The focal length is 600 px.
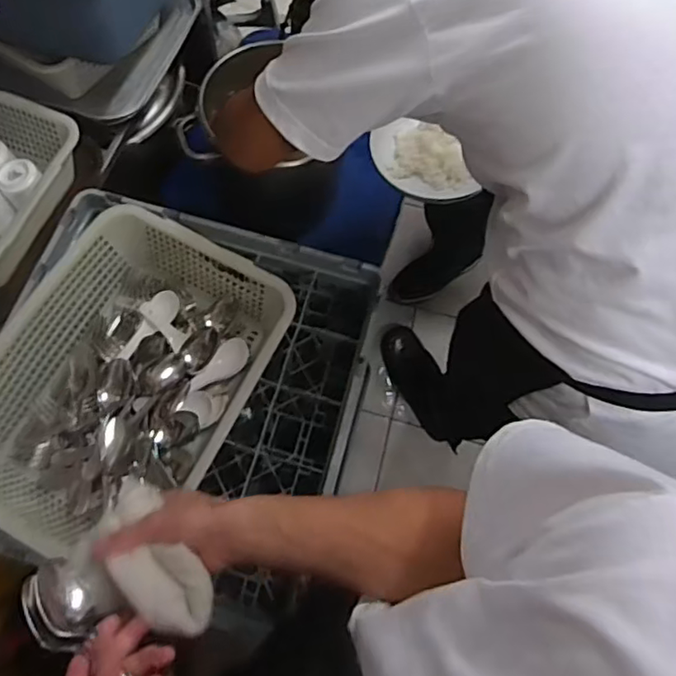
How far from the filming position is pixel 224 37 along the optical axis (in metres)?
1.352

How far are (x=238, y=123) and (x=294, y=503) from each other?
40.7 cm

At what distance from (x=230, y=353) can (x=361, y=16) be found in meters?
0.495

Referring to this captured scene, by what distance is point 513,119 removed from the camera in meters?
0.417

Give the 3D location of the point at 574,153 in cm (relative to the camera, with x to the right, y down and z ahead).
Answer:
(16.3, -12.9, 40.9)

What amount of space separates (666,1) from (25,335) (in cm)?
75.8

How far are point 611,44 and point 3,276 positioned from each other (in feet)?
2.735

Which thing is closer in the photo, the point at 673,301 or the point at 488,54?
the point at 488,54

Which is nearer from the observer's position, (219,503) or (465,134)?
(465,134)

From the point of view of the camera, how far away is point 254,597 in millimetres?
856

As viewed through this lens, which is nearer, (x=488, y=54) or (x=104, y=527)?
(x=488, y=54)

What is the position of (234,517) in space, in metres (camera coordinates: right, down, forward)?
(-0.092, 0.153, 0.553)

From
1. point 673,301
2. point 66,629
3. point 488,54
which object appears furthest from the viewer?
point 66,629

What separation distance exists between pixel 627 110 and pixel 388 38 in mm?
178

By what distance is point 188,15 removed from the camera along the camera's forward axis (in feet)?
3.565

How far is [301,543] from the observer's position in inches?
21.04

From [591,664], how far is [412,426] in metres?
1.329

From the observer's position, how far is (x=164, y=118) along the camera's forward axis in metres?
1.198

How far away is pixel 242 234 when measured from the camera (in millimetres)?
910

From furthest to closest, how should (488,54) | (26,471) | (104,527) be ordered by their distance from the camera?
1. (26,471)
2. (104,527)
3. (488,54)

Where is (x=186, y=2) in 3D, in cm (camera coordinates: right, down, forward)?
(-29.0, -64.5, 107.3)

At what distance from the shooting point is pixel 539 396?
62.3 cm

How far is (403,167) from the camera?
91.5 centimetres
